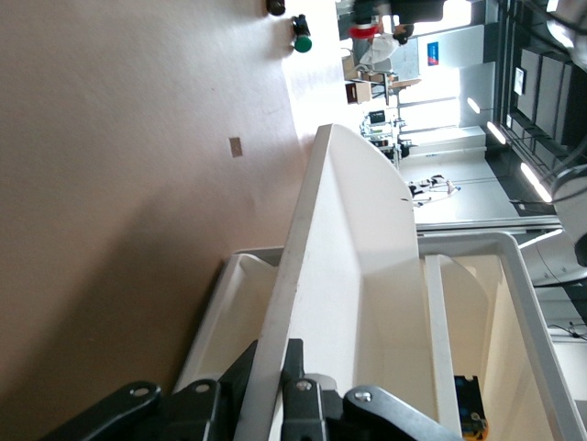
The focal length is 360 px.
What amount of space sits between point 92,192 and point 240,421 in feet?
0.611

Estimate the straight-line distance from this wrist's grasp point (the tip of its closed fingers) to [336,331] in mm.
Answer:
112

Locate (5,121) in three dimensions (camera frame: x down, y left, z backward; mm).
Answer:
(-54, 154, -187)

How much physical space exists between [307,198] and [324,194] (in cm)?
6.9

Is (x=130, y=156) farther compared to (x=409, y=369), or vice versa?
(x=409, y=369)

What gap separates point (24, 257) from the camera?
191 mm

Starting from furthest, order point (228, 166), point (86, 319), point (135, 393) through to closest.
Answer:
point (228, 166)
point (86, 319)
point (135, 393)

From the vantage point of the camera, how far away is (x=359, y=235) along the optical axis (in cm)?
33.2

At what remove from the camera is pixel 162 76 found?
0.313 meters

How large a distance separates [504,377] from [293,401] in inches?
12.30

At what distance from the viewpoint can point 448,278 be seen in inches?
13.93

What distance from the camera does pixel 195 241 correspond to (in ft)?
1.138

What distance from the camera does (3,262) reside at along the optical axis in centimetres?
18.1

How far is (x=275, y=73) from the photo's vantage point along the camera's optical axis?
1.991 ft

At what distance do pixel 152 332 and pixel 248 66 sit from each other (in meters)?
0.376

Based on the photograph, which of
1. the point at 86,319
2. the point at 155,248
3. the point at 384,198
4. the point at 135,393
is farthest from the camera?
the point at 384,198

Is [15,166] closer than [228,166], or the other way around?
[15,166]

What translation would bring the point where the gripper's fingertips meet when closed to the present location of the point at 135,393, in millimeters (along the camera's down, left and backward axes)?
(-10, 40, 55)

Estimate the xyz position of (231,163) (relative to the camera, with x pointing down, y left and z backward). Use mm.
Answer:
(-73, 78, -430)

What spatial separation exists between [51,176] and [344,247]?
0.216 m

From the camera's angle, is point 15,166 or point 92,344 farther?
point 92,344

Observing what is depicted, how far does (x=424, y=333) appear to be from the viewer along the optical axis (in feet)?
1.152

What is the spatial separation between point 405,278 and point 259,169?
26.6cm

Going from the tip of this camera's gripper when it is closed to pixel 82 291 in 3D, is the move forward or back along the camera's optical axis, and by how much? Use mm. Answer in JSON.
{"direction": "forward", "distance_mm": 59}

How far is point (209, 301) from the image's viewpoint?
14.26 inches

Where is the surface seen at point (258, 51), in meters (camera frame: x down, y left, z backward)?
(-0.262, 0.058, -0.537)

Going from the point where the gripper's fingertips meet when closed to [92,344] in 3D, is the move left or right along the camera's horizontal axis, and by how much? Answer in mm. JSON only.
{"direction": "left", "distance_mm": 121}
